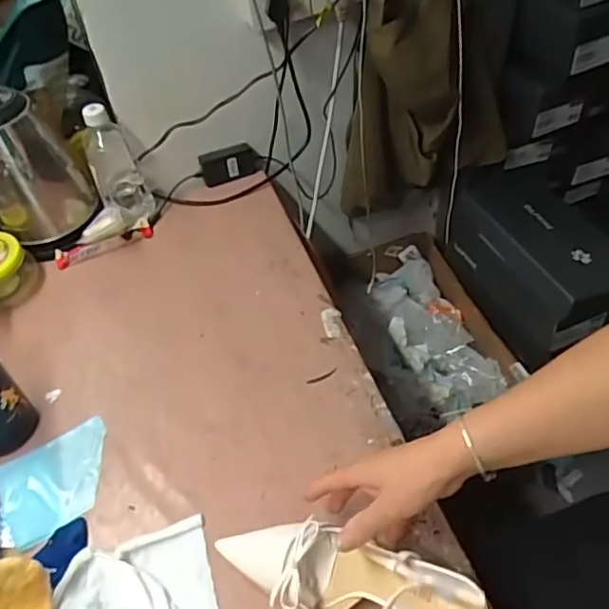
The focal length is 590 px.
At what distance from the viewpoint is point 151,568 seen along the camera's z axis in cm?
56.5

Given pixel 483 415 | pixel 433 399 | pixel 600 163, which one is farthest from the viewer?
pixel 600 163

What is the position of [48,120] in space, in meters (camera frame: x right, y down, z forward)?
(-0.356, -0.255, 0.816)

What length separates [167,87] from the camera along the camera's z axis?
81.8cm

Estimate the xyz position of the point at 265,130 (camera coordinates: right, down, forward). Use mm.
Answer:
(-61, -269, 907)

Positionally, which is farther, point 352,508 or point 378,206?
point 378,206

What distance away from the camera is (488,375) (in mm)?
1098

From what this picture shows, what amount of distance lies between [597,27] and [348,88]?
0.375 meters

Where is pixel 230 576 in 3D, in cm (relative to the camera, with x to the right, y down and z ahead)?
(-7.0, 26.0, 56.2)

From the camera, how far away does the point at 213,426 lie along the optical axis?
2.211 ft

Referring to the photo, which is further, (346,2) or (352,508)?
(346,2)

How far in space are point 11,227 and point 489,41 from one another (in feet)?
2.554

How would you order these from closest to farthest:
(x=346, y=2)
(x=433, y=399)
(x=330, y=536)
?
(x=330, y=536), (x=346, y=2), (x=433, y=399)

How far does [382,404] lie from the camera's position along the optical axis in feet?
2.200

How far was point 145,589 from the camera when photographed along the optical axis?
0.550m

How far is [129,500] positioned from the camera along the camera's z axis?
62.2cm

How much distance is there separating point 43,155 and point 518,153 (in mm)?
806

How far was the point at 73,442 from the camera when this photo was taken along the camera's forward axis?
66.5 centimetres

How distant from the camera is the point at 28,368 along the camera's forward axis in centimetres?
73.4

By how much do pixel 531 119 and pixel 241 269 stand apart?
0.582m

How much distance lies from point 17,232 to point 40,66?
9.31 inches

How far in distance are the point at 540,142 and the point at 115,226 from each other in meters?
0.767

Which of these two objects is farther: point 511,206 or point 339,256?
point 339,256
